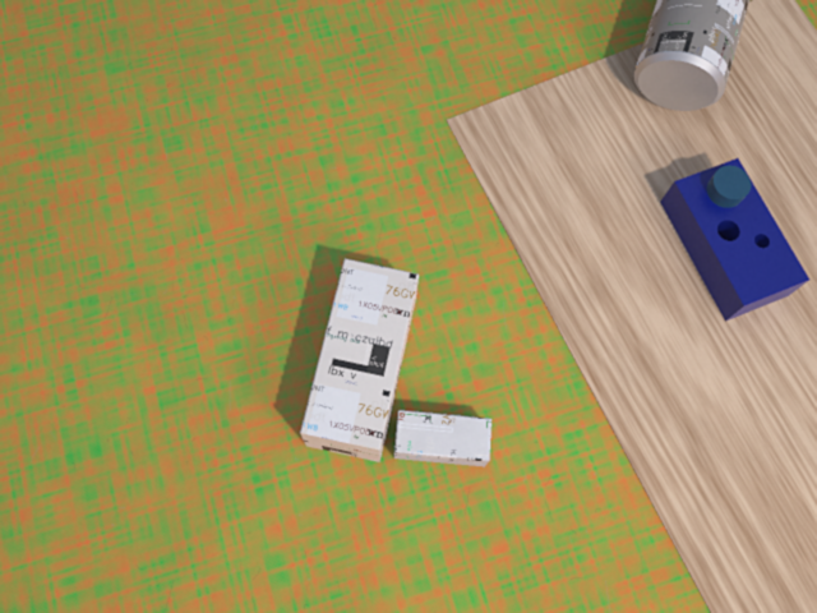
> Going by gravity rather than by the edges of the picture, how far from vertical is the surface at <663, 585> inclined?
90 degrees.
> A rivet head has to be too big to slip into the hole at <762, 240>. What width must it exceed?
1 centimetre.
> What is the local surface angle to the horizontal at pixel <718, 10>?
13 degrees.
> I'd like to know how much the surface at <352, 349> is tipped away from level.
0 degrees.
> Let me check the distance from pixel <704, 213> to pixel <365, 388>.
27 centimetres.
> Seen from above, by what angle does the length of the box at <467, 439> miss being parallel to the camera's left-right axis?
5 degrees.
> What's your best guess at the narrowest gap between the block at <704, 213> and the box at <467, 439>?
19 centimetres.
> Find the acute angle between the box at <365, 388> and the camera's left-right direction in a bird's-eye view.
78 degrees.
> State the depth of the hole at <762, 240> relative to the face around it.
1 centimetre.
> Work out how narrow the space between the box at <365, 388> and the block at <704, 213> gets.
20 centimetres.
